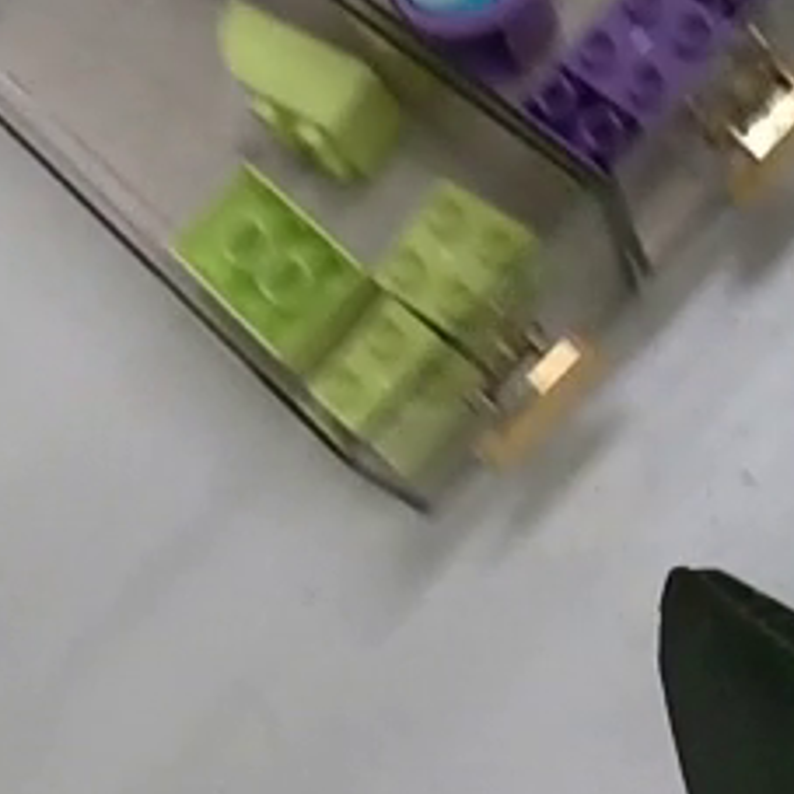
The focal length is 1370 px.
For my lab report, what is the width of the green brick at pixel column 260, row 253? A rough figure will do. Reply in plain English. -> I'd say 31 millimetres.
